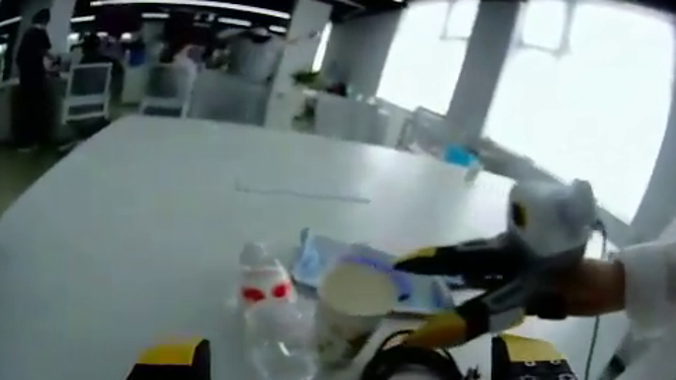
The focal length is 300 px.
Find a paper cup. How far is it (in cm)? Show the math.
Pixel: (358, 291)
Edge pixels: (319, 289), (373, 331)
Apparent span = √((373 - 319)² + (331 - 289)²) = 68 px
Actual span ≈ 5.8 cm
Depth = focal length × actual span / apparent span = 300 × 5.8 / 68 = 25.6 cm
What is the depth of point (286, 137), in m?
0.997
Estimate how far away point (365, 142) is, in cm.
184.4
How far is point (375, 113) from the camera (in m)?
1.817
